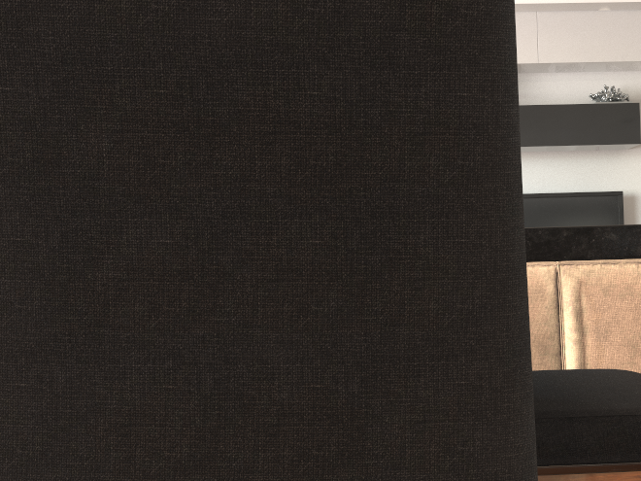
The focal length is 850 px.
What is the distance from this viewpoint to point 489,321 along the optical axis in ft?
1.86

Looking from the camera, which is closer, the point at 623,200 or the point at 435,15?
the point at 435,15

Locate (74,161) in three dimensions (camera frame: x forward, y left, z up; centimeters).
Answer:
(57, 15, 5)

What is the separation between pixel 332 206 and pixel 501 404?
18cm

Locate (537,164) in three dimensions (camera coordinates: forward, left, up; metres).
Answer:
(6.77, -1.76, 0.62)

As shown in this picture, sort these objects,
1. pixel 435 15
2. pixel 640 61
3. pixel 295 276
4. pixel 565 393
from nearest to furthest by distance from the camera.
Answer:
pixel 435 15 → pixel 295 276 → pixel 565 393 → pixel 640 61

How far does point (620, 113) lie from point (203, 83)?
6321 millimetres

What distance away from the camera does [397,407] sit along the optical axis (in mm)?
572

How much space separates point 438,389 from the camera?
57 centimetres

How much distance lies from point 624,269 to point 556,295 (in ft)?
0.86

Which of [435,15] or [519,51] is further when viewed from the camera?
[519,51]

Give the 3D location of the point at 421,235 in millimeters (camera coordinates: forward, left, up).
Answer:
(560, -67, 3)

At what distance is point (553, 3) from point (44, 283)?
618 centimetres

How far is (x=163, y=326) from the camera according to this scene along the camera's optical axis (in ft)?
1.89

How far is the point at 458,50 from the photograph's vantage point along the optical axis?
0.54m

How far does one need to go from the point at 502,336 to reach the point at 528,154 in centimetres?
644

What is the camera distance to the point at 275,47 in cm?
54

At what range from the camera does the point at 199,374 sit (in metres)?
0.58

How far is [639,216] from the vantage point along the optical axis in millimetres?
6698

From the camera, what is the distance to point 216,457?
581mm

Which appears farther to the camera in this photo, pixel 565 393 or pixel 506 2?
pixel 565 393

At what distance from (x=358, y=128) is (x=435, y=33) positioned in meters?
0.08

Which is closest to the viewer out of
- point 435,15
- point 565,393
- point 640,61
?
point 435,15
